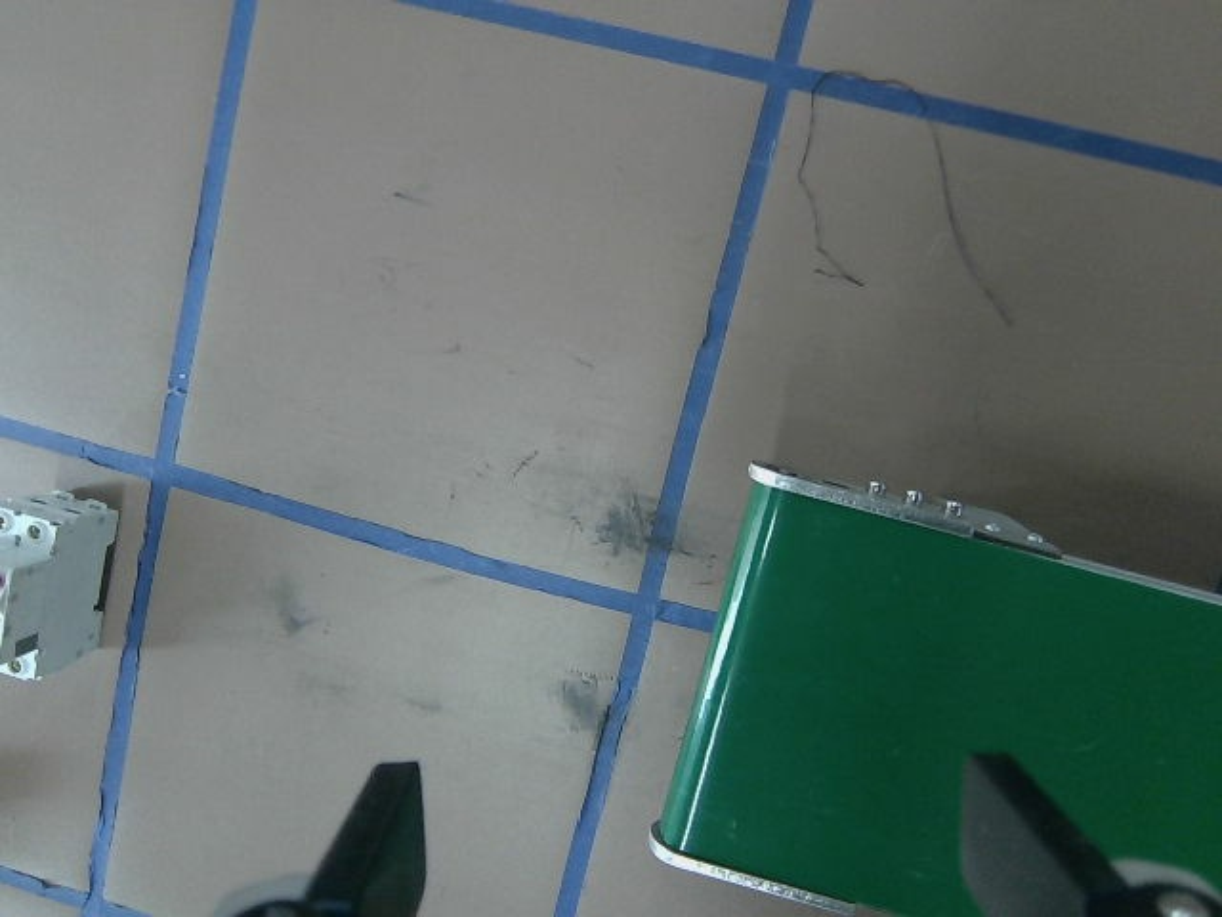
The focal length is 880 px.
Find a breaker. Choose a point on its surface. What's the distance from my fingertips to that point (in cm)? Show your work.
Where the fingertips would meet: pixel (684, 778), depth: about 16.0 cm
Breaker: pixel (58, 535), depth: about 39.3 cm
Ahead = object depth - fingertip depth = 39.3 - 16.0 = 23.3 cm
Right of the fingertips: about -26.3 cm
Down from the fingertips: about -2.3 cm
Straight-line distance = sqrt(ahead^2 + right^2 + down^2) = sqrt(23.3^2 + (-26.3)^2 + (-2.3)^2) = 35.2 cm
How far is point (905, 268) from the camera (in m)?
0.381
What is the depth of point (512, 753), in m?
0.427
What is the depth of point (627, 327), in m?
0.397
